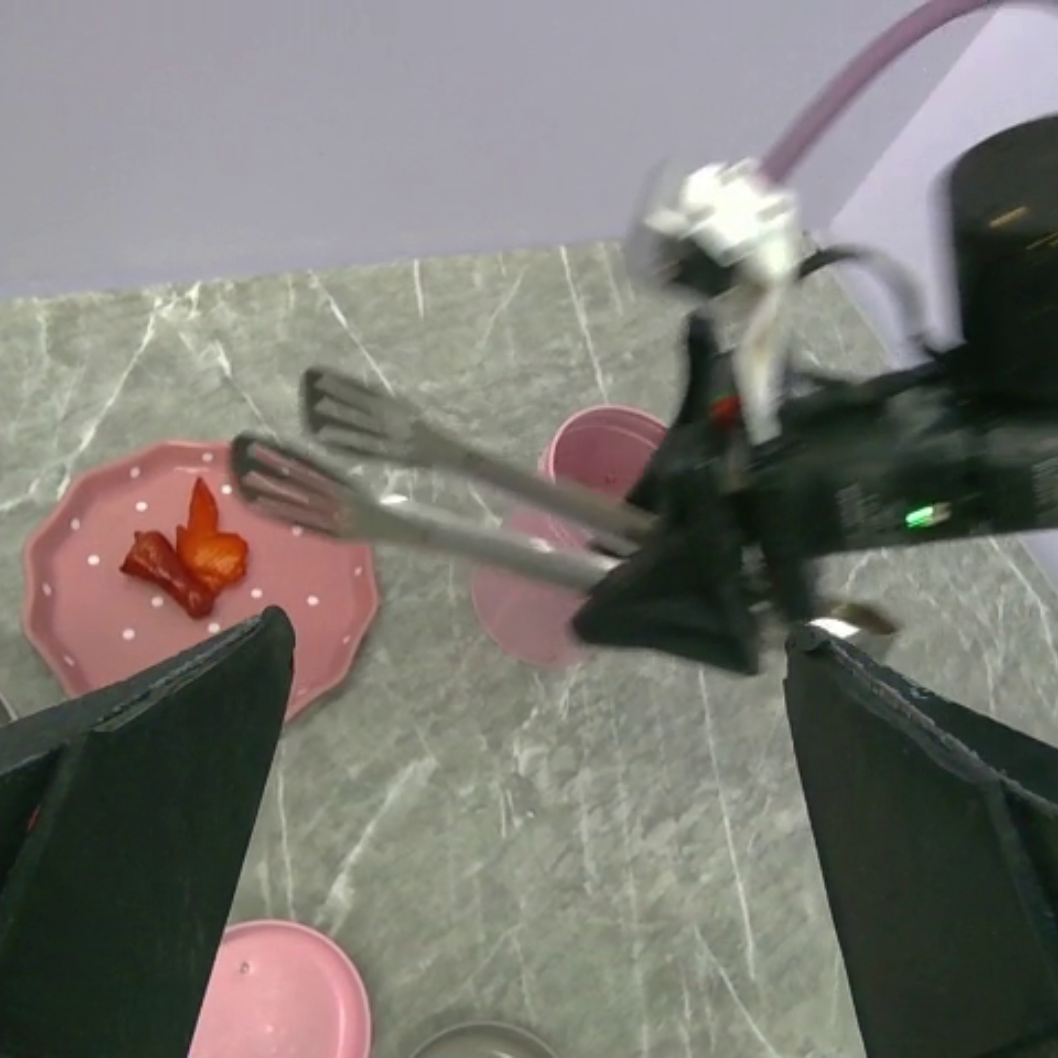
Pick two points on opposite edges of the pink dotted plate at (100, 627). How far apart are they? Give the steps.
Real size ≈ 19.8 cm
Edge pixels: (24, 555), (377, 594)
Size in the image = sqrt((377 - 24)^2 + (594 - 555)^2) = 355 px
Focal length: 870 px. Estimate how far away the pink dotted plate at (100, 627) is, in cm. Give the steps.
Distance = focal length * real size / size in the image = 870 * 19.8 / 355 = 48.5 cm
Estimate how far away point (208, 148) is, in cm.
56.0
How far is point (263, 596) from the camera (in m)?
0.531
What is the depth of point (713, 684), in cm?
63.4
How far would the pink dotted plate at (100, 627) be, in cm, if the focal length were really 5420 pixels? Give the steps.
Distance = focal length * real size / size in the image = 5420 * 19.8 / 355 = 302.3 cm
